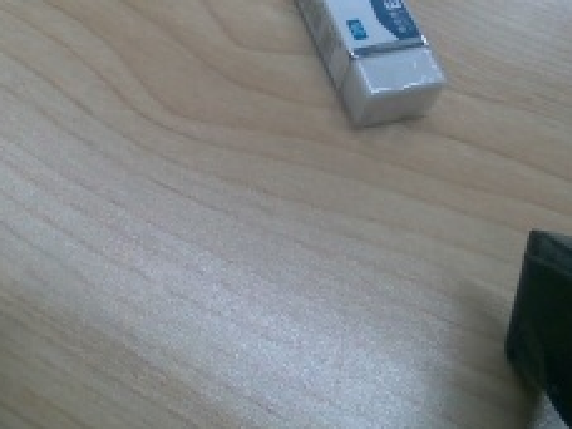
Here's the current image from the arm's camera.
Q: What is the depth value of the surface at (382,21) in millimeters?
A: Its depth is about 121 mm.
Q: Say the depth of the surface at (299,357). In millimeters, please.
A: Roughly 98 mm.
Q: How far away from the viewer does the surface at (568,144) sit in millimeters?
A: Approximately 128 mm.
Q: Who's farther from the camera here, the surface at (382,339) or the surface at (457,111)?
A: I'd go with the surface at (457,111).
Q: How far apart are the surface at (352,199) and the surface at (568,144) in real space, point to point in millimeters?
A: About 50 mm, straight-line.
